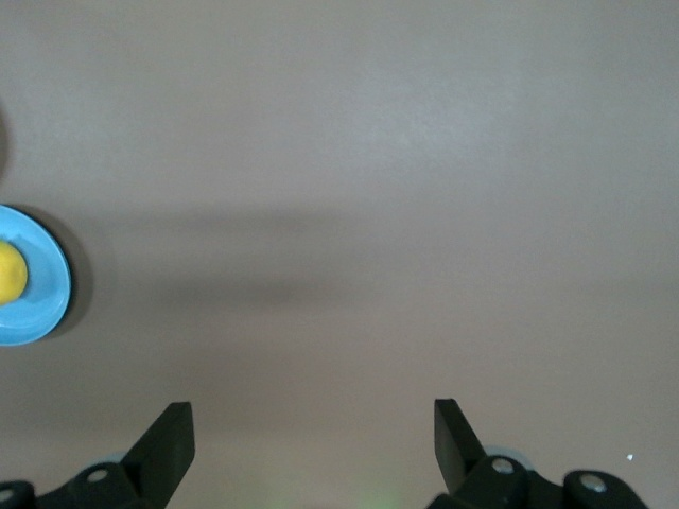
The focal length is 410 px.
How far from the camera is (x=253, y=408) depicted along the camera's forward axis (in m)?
0.607

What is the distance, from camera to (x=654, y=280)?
21.78 inches

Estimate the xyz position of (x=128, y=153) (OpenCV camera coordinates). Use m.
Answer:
(-0.276, -0.134, 0.529)

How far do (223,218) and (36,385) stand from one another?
387mm

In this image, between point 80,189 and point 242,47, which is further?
point 80,189

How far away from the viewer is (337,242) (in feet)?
1.803

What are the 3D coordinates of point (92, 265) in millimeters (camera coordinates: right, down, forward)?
(-345, 13, 563)

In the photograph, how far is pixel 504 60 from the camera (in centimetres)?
49.6

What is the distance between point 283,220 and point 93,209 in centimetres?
25.6

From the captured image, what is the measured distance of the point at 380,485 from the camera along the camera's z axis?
0.633 meters

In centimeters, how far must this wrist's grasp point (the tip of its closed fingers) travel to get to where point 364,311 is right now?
40.9

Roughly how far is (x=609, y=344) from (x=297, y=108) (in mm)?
536

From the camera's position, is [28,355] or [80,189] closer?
[80,189]

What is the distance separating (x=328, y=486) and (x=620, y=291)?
0.514 m

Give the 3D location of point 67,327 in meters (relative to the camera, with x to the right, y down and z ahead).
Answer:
(-0.394, 0.102, 0.584)

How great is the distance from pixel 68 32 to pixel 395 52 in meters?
0.401

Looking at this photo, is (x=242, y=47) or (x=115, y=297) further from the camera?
(x=115, y=297)

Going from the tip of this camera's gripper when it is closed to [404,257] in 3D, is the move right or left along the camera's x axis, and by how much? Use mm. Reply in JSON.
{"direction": "right", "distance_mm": 95}

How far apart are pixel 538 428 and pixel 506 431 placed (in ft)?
0.155

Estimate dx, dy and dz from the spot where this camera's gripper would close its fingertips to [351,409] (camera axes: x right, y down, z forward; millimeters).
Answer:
(25, 167, 441)

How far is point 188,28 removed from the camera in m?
0.495

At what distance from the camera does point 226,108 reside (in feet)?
1.688

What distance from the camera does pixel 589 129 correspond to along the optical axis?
51.2 centimetres

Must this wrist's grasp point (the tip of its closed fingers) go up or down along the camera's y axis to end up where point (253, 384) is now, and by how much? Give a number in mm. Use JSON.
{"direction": "down", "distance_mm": 127}

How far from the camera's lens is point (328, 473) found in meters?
0.629
